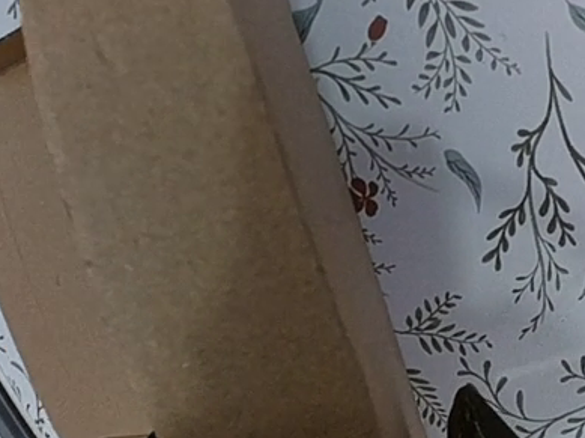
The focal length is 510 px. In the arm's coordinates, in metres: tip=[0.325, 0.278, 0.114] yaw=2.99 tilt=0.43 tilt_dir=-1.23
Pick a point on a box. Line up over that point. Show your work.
Box: at (167, 229)
Where the gripper would land: (382, 272)
Gap right in the picture ≈ -0.012 m
Gap up in the picture ≈ 0.046 m
Picture right, in the arm's axes = (cos(yaw), sin(yaw)) = (cos(2.99), sin(2.99)) = (-0.989, 0.151)
Picture up, in the arm's axes = (-sin(yaw), cos(yaw)) = (-0.151, -0.989)
Move = gap right · picture right + gap up · picture up = -0.012 · (-0.989, 0.151) + 0.046 · (-0.151, -0.989) = (0.005, -0.047) m
New position = tip + move = (0.325, 0.278) + (0.005, -0.047) = (0.330, 0.231) m
Length of the move = √(0.005² + (-0.047)²) = 0.047 m
Lined up before the move (within 0.02 m)? 0.047 ≥ 0.02, so no
